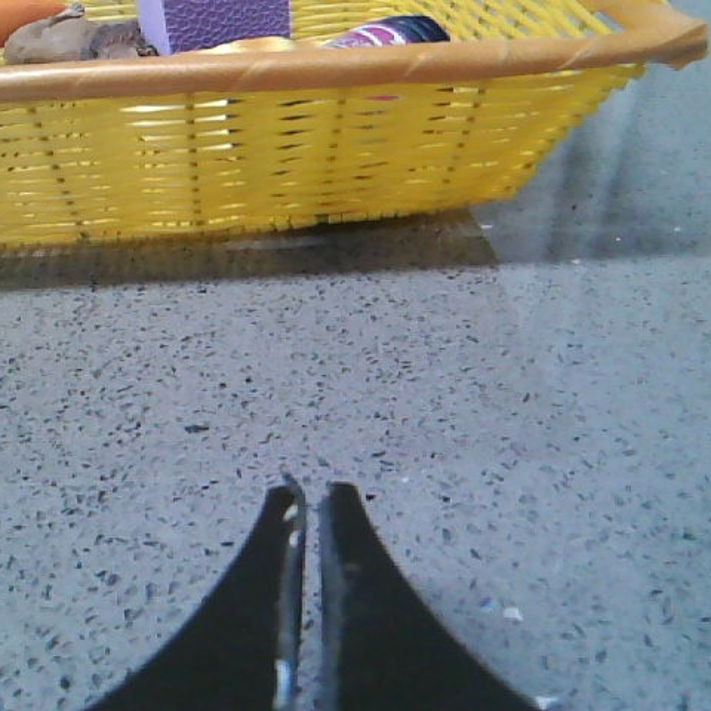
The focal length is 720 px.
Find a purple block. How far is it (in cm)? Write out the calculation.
Position in the image: (175, 25)
Opposite edges: (141, 27), (289, 27)
Size in pixels = 289 − 141 = 148 px
Real size ≈ 7.1 cm
Depth = focal length × real size / size in pixels = 720 × 7.1 / 148 = 34.5 cm
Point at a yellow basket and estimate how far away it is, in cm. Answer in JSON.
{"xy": [251, 141], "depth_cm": 21.3}
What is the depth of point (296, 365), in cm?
21.3
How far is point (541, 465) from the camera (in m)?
0.181
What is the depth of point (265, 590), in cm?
8.3
